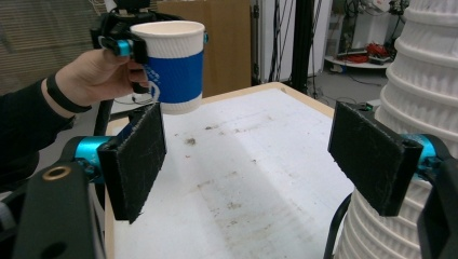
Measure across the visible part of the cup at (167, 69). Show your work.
Physical span ≈ 10.1 cm
Endpoints: (167, 22), (167, 113)
Span in the image = 113 − 22 = 91 px
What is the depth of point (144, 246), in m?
0.317
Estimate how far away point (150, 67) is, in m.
0.243
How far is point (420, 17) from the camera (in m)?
0.102
